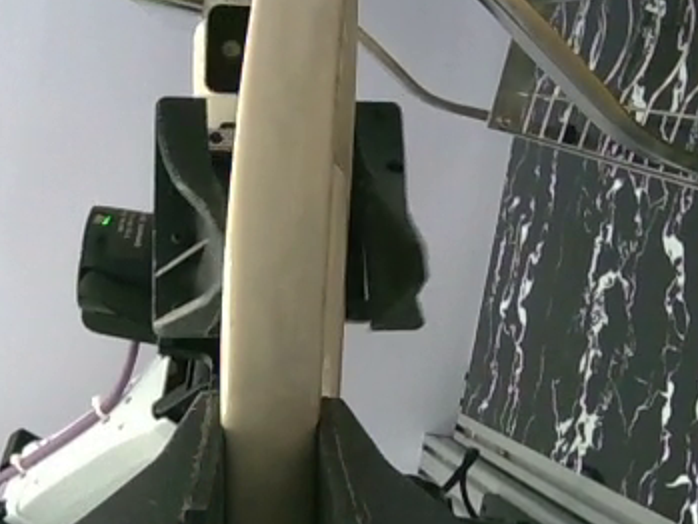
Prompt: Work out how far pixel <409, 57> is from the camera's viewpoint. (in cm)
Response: 93.9 centimeters.

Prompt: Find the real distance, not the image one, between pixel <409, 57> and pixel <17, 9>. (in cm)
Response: 44.7 centimeters.

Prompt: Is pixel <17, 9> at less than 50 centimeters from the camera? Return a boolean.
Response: False

